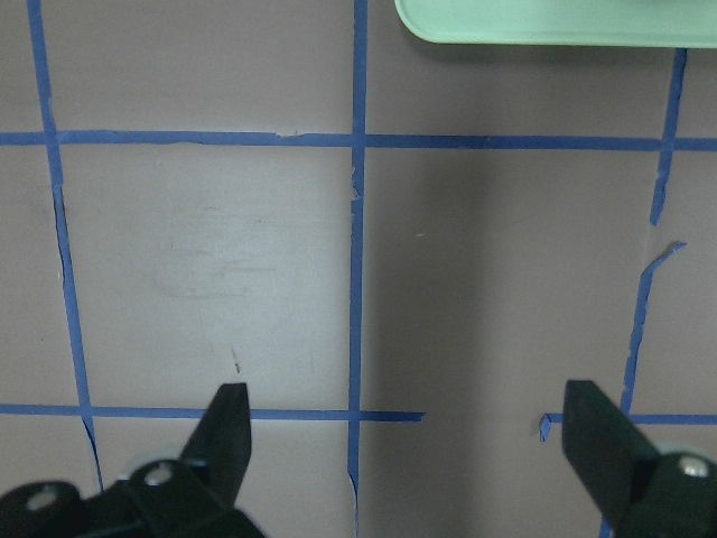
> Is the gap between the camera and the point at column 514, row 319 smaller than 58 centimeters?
Yes.
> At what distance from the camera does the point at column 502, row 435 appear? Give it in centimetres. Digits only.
47
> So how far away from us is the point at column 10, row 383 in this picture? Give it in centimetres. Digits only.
46
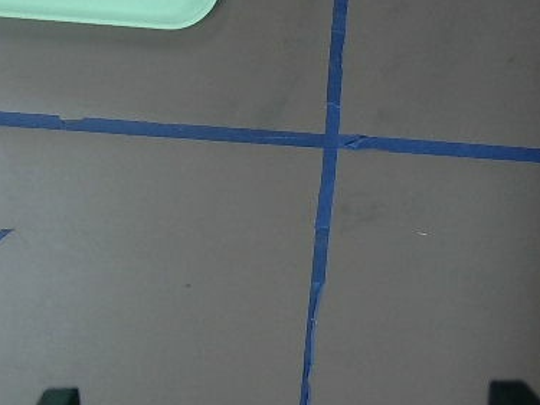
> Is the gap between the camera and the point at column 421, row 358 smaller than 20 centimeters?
No.
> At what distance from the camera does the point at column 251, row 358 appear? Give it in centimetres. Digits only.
49
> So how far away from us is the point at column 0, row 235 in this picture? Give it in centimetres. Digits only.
46
